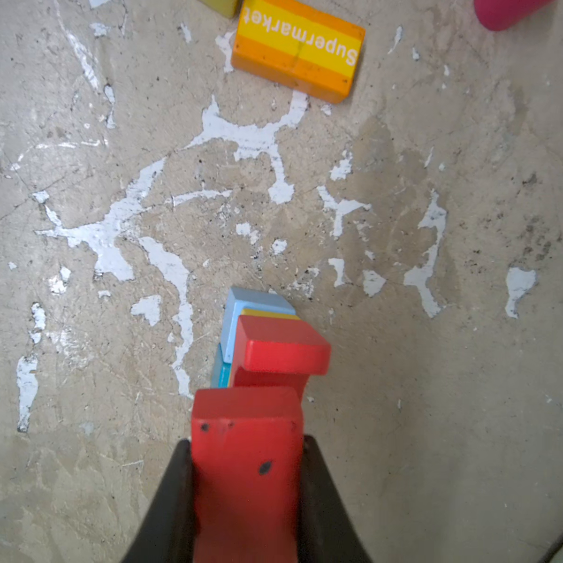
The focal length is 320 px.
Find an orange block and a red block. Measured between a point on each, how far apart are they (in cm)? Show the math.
Orange block: at (297, 50), depth ≈ 14.6 cm
Red block: at (246, 463), depth ≈ 8.2 cm
Offset in the image plane ≈ 14.6 cm
Depth offset = 14.6 - 8.2 = 6.4 cm
Straight-line distance = sqrt(offset in the image plane^2 + depth offset^2) = sqrt(14.6^2 + 6.4^2) = 15.9 cm
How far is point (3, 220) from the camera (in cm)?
15.5
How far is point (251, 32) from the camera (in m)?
0.142
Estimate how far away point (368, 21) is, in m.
0.161
